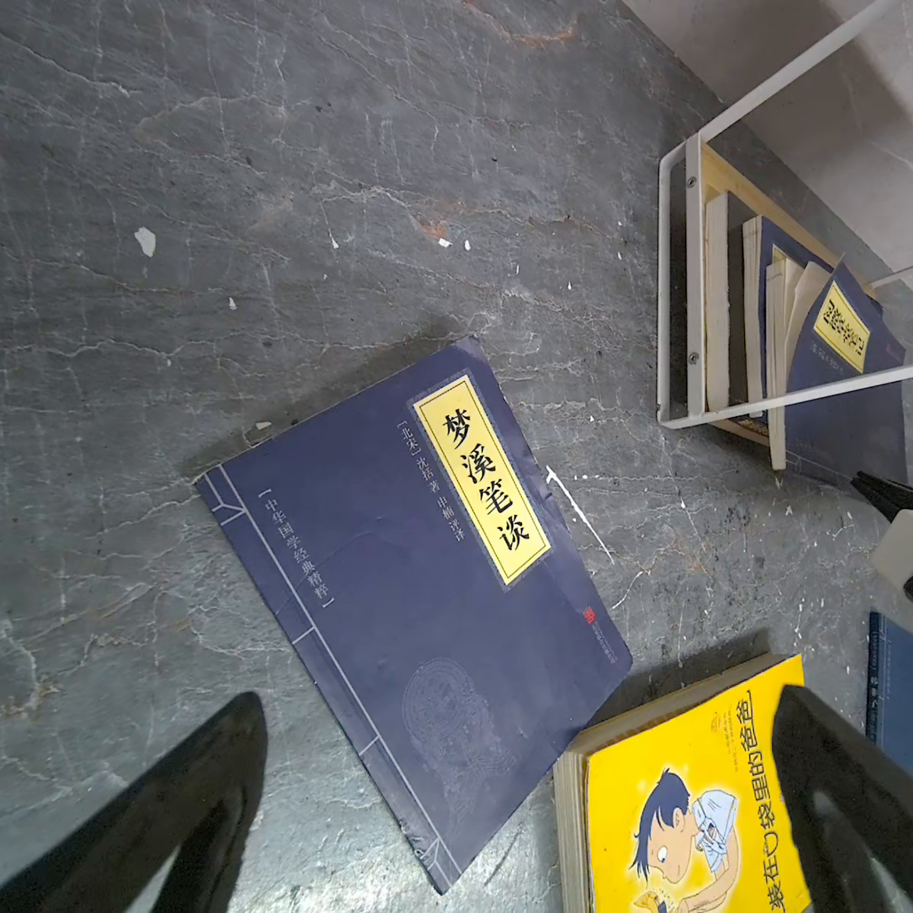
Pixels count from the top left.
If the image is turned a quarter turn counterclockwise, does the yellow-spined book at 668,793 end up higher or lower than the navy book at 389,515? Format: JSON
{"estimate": "higher"}
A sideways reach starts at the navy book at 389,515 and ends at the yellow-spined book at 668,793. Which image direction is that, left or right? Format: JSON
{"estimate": "right"}
